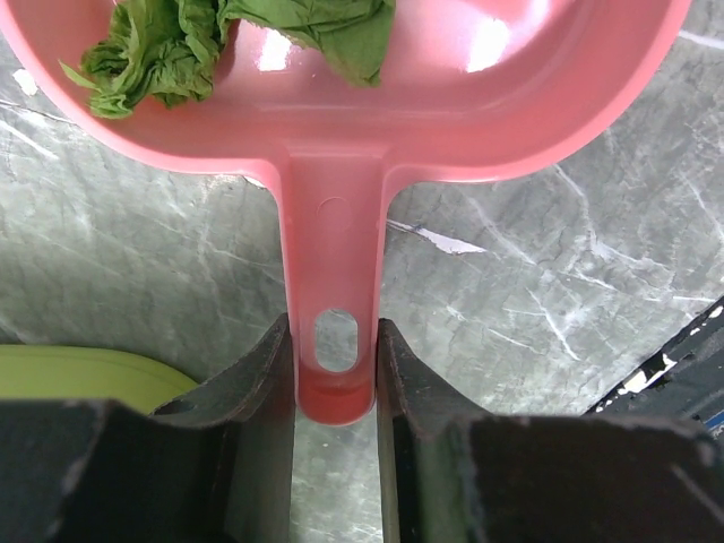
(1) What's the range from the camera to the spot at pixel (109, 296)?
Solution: approx. 17.7 cm
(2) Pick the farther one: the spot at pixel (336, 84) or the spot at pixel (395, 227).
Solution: the spot at pixel (395, 227)
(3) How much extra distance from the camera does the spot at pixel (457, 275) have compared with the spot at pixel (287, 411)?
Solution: approx. 6.5 cm
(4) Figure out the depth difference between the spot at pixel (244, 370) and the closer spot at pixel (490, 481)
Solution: approx. 6.2 cm
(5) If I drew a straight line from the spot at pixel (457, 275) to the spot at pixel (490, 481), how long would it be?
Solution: approx. 14.0 cm
